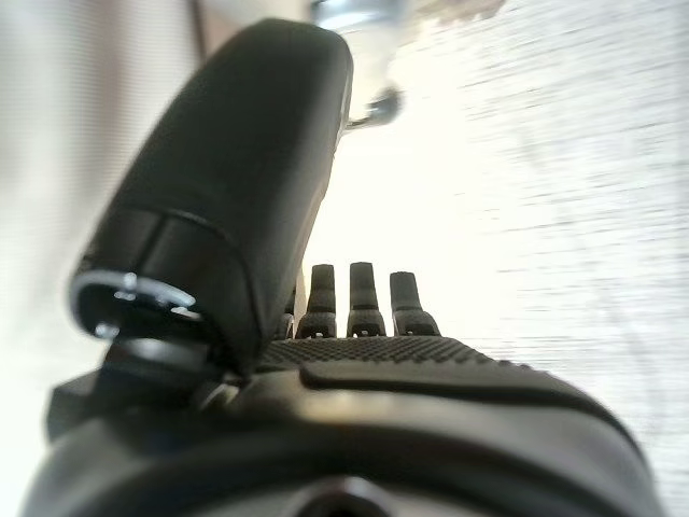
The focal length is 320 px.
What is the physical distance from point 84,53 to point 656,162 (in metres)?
0.734

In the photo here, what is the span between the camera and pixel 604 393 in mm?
581

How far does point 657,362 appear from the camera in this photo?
1.768 ft

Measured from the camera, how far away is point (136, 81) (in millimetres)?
364

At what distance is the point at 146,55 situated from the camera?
368mm

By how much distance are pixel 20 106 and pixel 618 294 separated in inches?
32.48

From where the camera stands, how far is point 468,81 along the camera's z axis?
1.626 ft

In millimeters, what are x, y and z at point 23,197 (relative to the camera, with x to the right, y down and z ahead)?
(-298, -59, 328)

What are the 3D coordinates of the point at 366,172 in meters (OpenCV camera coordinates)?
(0.086, -0.148, 0.575)

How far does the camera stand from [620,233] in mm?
497

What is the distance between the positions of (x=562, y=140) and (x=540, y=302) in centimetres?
26.2

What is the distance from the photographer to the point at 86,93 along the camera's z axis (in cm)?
33.5

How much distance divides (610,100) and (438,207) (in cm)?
26.7

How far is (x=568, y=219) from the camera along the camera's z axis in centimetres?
51.2

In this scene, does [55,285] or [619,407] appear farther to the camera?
[619,407]

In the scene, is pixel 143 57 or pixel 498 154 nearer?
pixel 143 57

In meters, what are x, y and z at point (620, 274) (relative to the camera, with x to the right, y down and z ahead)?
(0.479, 0.028, 0.514)

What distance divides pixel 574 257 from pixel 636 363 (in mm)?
224

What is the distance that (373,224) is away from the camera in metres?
0.600

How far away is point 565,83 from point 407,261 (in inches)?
13.63

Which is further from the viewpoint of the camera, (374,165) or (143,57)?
(374,165)
